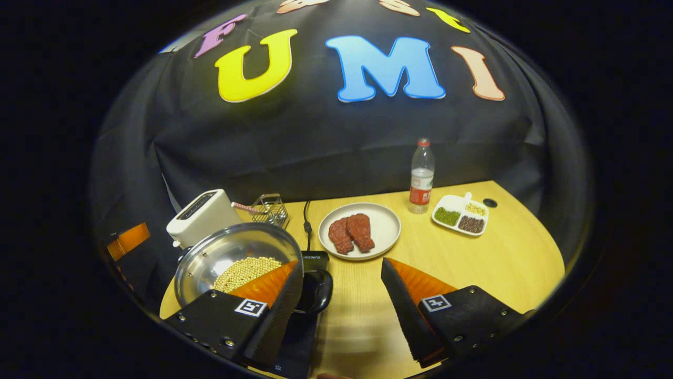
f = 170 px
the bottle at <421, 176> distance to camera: 40.5 centimetres.
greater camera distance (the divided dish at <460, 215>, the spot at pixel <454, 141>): The spot at pixel <454, 141>.
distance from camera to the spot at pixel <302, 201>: 64.1 centimetres.
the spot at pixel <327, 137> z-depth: 51.2 centimetres.
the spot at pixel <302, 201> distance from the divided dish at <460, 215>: 55.4 centimetres.
